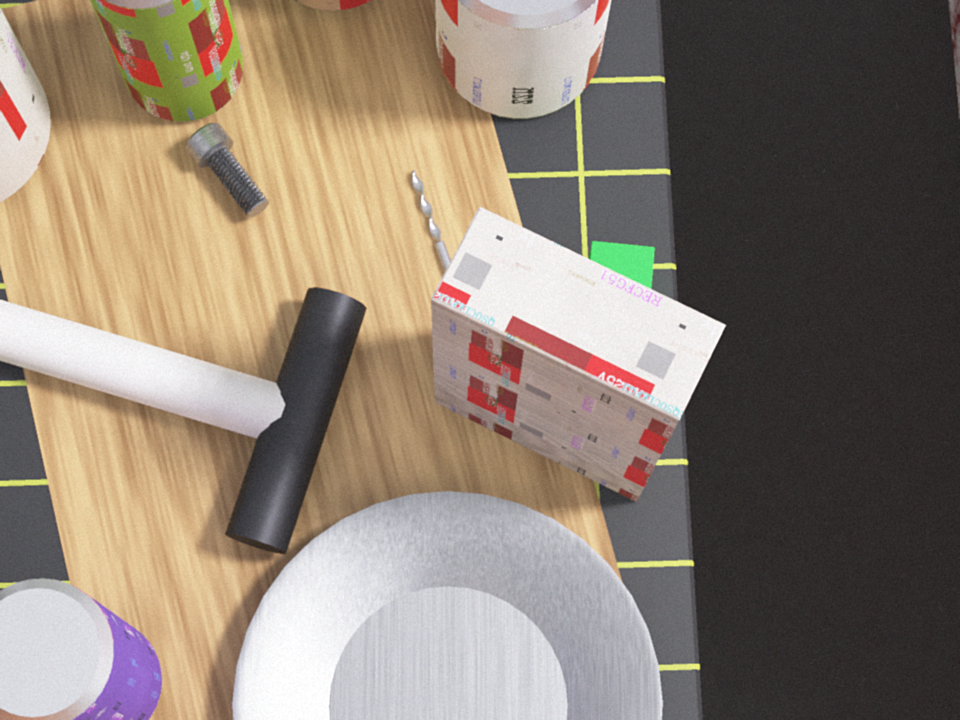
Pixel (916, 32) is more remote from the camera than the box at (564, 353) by 1.079 m.
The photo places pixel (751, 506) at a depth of 1.695 m.
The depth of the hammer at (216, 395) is 0.859 m.
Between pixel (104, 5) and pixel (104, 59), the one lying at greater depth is pixel (104, 59).
